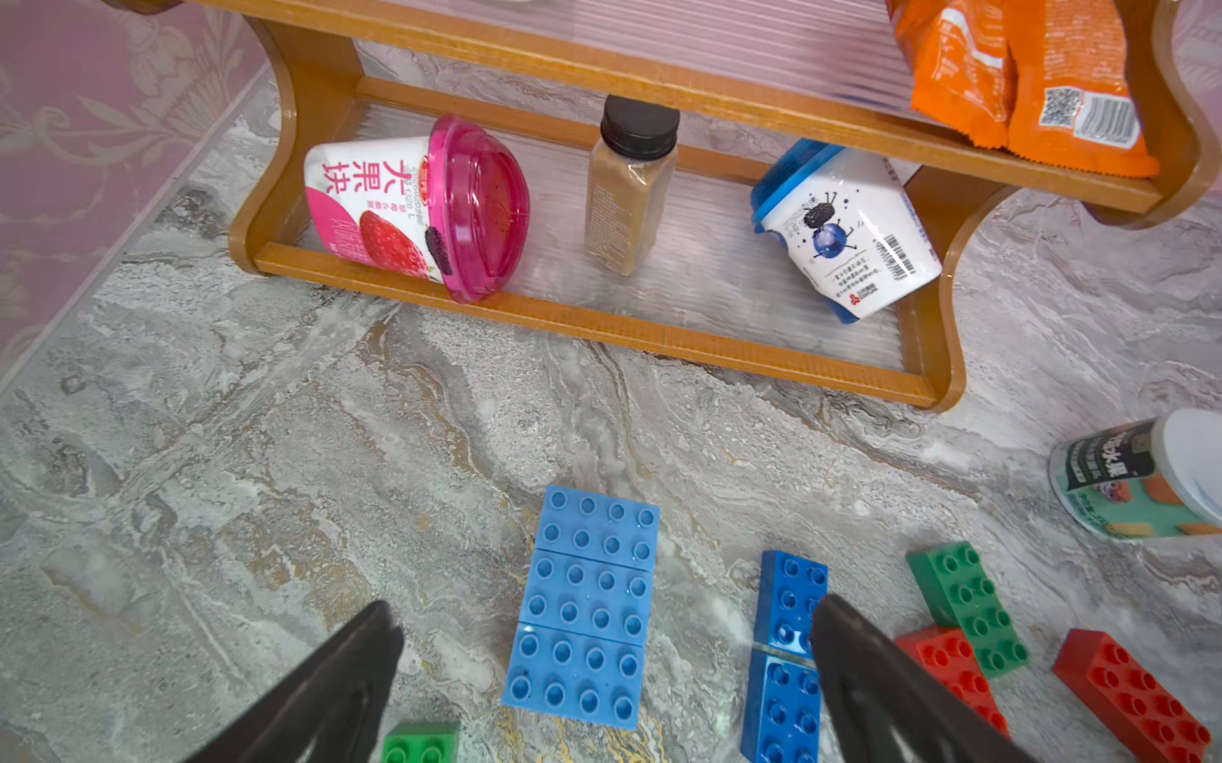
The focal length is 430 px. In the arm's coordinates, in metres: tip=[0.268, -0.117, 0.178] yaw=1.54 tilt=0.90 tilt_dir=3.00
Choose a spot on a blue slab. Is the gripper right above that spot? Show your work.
Blue slab: at (588, 607)
Spot straight below the gripper: (572, 598)
Offset right in the picture ≈ 0.008 m
Offset up in the picture ≈ -0.004 m
Picture right, in the arm's axes = (cos(yaw), sin(yaw)) = (cos(1.54), sin(1.54)) = (0.031, 1.000)
Picture up, in the arm's axes = (-sin(yaw), cos(yaw)) = (-1.000, 0.031)
Move = offset right × picture right + offset up × picture up = 0.008 × (0.031, 1.000) + (-0.004) × (-1.000, 0.031) = (0.004, 0.008) m
Target = tip + move = (0.268, -0.117) + (0.004, 0.008) = (0.272, -0.109) m
Length of the move = √(0.004² + 0.008²) = 0.009 m
Lined up (within 0.02 m)? 0.009 < 0.02, so yes
